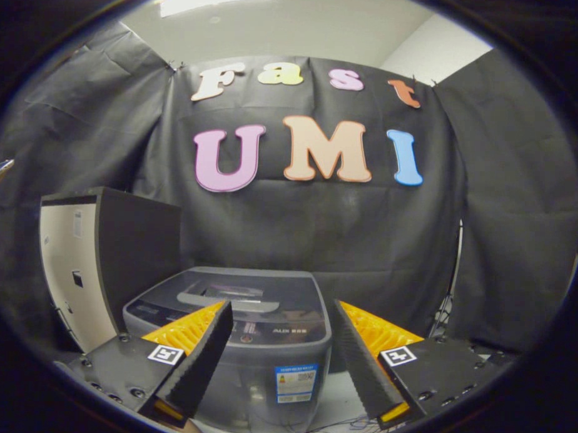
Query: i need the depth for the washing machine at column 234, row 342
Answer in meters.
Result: 0.238 meters
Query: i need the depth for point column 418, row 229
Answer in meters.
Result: 0.704 meters
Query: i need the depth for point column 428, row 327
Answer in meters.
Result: 0.711 meters
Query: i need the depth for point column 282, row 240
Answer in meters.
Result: 0.713 meters
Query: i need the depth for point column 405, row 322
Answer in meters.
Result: 0.694 meters
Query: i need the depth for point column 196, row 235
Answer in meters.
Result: 0.746 meters
